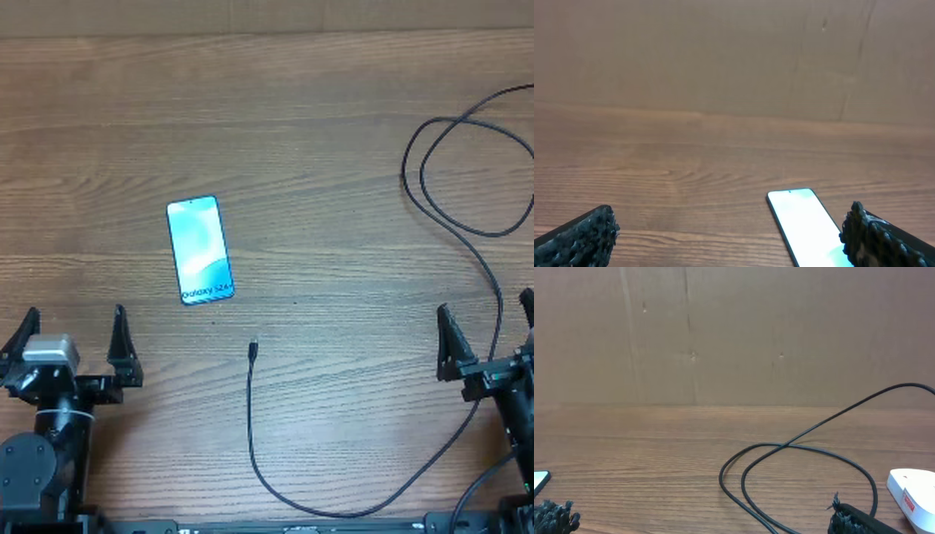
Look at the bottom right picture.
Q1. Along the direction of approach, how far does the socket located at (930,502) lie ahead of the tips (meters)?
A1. That'd be 0.136 meters.

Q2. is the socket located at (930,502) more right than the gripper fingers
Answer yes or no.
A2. Yes

